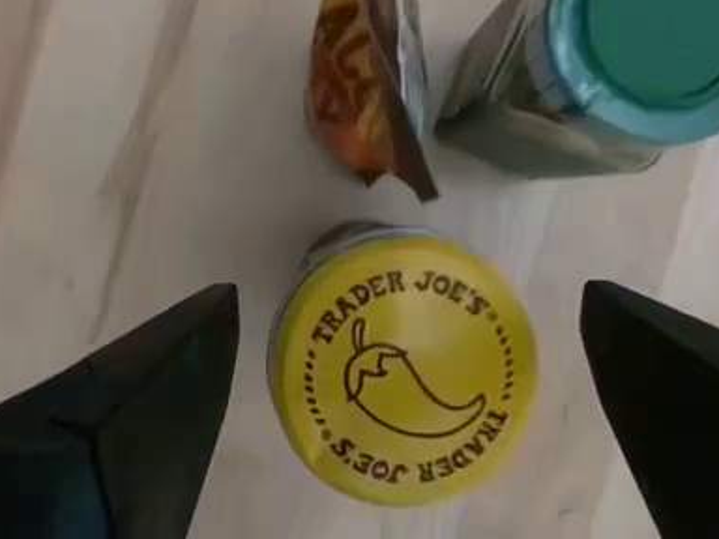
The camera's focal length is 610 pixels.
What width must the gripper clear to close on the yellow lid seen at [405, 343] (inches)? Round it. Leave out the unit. 2
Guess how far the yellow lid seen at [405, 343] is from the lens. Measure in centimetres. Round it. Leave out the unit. 11
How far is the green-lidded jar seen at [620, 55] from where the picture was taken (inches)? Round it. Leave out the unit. 4
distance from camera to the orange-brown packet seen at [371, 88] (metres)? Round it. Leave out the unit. 0.11
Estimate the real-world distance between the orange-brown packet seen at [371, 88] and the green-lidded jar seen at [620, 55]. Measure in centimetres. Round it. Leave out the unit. 5
